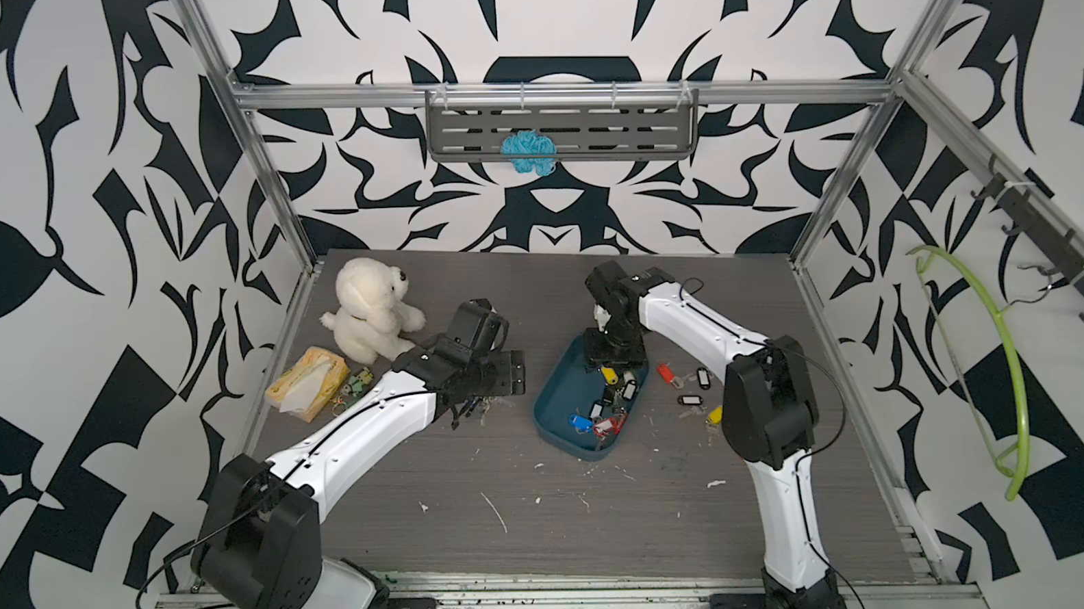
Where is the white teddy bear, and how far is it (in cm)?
(371, 319), 92.3 cm
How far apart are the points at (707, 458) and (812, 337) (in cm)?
40.2
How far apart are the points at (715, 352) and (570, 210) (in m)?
0.635
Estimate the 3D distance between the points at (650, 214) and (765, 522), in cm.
71.7
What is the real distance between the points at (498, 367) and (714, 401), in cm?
46.5
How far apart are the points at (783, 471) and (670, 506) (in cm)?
31.6
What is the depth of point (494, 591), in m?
0.790
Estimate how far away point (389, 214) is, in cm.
116.8
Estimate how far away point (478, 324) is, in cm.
64.9
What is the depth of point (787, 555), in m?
0.632
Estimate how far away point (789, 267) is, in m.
1.240
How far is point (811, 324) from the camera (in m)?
1.131
